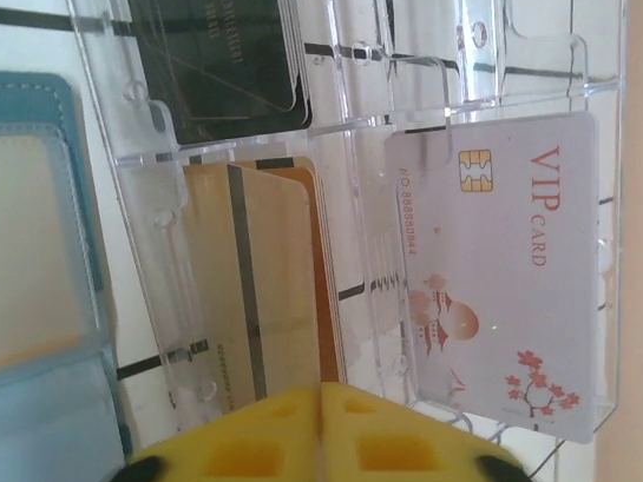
1. Compare the white VIP card at pixel (499, 281) with the spot at (343, 48): which one is closer to the camera?
[A] the spot at (343, 48)
[B] the white VIP card at pixel (499, 281)
[B]
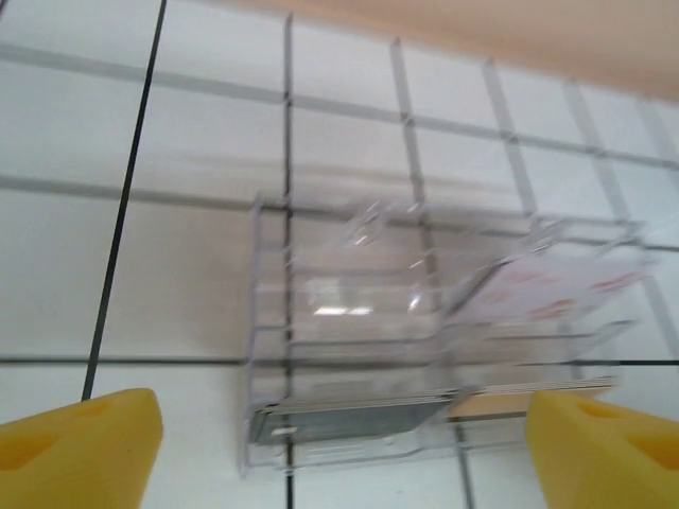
2. Compare the spot at (546, 476) with the box at pixel (424, 308): which one is closer to the camera?
[A] the box at pixel (424, 308)
[B] the spot at (546, 476)
[B]
